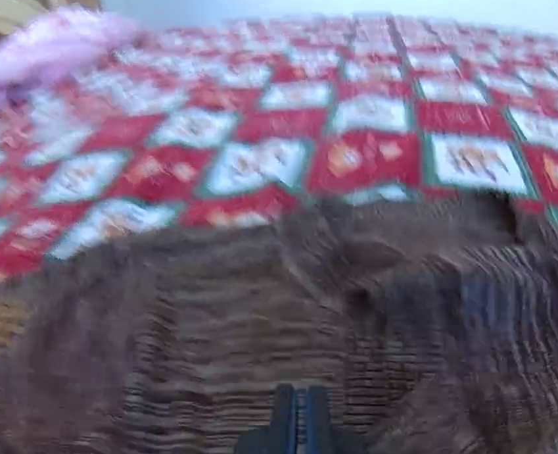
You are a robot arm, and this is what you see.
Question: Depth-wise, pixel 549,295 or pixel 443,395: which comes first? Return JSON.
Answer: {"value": "pixel 443,395"}

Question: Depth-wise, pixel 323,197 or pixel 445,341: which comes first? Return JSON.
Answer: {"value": "pixel 445,341"}

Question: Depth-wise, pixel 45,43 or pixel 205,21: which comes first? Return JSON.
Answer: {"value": "pixel 45,43"}

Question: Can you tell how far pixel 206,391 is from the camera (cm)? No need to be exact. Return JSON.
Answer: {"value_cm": 17}

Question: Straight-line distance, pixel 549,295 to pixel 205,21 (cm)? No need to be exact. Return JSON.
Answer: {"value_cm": 219}

